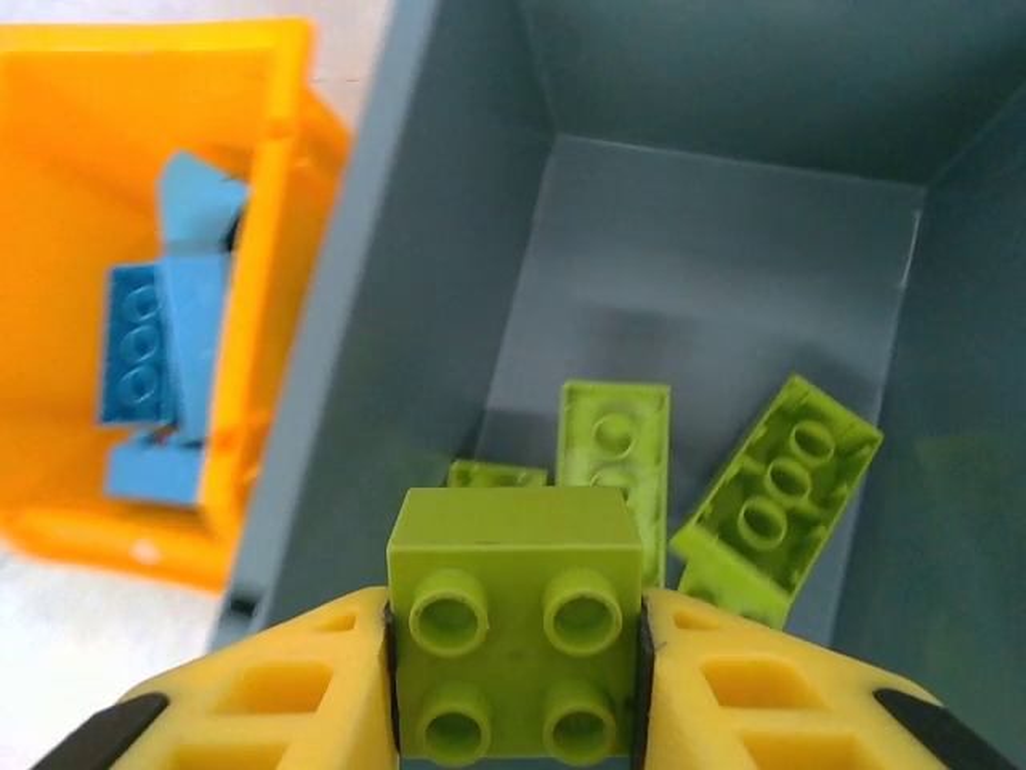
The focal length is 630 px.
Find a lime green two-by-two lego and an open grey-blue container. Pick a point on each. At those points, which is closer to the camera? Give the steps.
Lime green two-by-two lego: pixel (513, 618), depth ≈ 8.0 cm
Open grey-blue container: pixel (417, 305), depth ≈ 15.3 cm
Depths: 8.0 < 15.3
Closer: lime green two-by-two lego
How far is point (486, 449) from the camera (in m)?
0.226
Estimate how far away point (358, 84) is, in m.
0.261
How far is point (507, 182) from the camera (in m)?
0.195
